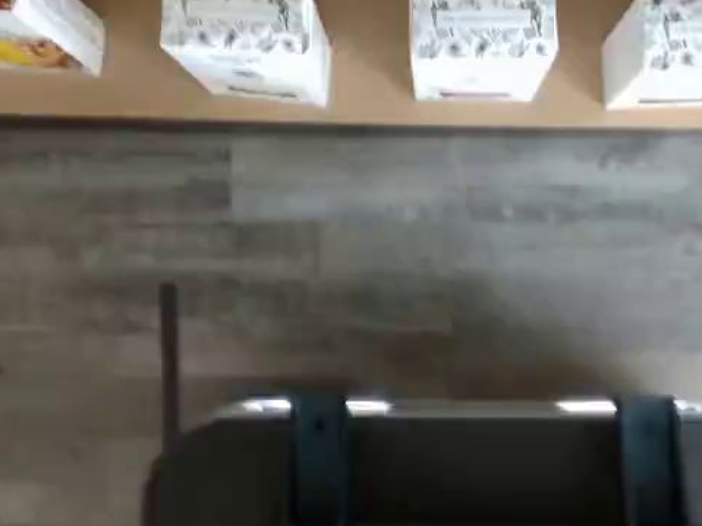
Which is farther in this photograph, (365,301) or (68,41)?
(365,301)

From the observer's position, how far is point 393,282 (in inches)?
38.99

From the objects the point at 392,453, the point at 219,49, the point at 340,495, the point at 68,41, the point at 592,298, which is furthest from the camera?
the point at 592,298

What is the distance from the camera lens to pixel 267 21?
74.7 centimetres

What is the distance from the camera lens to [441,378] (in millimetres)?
983

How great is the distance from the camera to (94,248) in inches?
40.31

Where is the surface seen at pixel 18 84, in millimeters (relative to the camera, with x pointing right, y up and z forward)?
(-347, 187, 961)

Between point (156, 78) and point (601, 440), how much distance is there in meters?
0.591

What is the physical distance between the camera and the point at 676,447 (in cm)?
61.3

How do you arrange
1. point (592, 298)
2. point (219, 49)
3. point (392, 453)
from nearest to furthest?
point (392, 453), point (219, 49), point (592, 298)

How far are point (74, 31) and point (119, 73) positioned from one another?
0.276 ft

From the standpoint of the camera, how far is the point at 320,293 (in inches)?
39.29

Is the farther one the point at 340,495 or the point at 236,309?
the point at 236,309

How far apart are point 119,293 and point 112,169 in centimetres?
14.1

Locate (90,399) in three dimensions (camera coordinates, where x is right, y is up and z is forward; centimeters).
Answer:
(-29.3, -15.4, 102.1)

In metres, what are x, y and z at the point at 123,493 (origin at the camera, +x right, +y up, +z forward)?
(-0.255, -0.259, 1.015)

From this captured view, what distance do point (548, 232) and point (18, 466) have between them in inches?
25.74

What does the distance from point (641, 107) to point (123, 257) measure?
23.07 inches

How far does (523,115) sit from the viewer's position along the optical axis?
0.911 metres

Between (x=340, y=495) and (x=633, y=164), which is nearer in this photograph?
(x=340, y=495)

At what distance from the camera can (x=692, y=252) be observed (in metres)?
0.961

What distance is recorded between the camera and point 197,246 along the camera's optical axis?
3.323 ft

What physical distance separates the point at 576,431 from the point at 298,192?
1.551 ft
